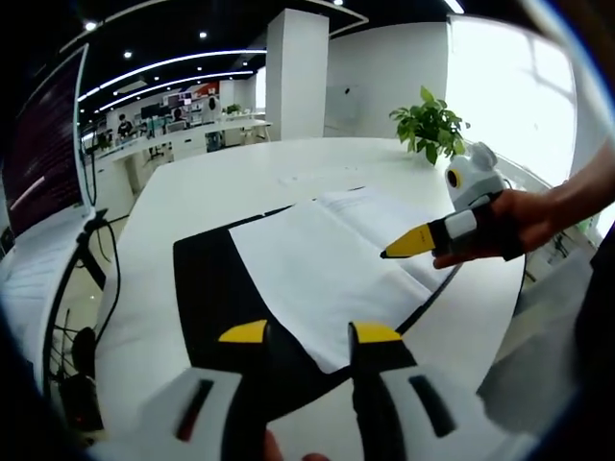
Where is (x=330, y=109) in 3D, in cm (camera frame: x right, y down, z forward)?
(37.4, -223.3, 327.2)

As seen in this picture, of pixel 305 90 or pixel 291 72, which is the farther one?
pixel 305 90

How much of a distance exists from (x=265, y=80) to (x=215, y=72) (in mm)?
4453

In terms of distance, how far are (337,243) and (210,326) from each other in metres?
0.221

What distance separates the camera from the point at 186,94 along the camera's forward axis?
10.932 feet

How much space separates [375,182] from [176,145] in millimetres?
2147

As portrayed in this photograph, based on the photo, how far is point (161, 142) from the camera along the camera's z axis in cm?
164.9

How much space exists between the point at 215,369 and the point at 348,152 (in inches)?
36.46

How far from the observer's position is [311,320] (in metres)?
0.212

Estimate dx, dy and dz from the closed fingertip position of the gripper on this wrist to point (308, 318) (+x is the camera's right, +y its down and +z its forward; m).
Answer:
(-0.005, 0.041, 0.099)

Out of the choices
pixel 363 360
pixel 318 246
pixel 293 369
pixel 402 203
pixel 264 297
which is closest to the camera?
pixel 363 360

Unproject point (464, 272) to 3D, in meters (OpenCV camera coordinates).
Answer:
(0.268, 0.073, 0.270)

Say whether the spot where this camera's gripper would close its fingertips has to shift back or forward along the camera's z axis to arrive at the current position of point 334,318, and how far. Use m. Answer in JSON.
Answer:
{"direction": "forward", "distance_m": 0.099}

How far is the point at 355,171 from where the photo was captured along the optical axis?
63.6cm

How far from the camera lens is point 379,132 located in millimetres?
2671

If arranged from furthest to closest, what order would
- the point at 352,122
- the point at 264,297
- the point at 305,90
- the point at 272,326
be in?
the point at 352,122 → the point at 305,90 → the point at 264,297 → the point at 272,326

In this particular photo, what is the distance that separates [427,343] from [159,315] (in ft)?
1.098

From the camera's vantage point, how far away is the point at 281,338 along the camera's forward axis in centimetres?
19.4

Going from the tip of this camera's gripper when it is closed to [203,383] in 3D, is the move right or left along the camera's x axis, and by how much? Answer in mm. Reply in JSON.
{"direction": "left", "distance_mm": 44}

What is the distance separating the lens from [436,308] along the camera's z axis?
22.0 cm

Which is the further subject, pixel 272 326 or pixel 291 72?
pixel 291 72

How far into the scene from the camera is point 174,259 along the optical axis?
279 mm

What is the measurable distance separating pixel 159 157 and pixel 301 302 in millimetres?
5927

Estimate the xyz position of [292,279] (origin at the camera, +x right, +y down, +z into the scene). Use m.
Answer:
(-0.023, 0.065, 0.263)

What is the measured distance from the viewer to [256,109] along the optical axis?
5.712m

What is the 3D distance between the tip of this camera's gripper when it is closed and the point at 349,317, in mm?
115

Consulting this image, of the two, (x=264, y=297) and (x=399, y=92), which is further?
(x=399, y=92)
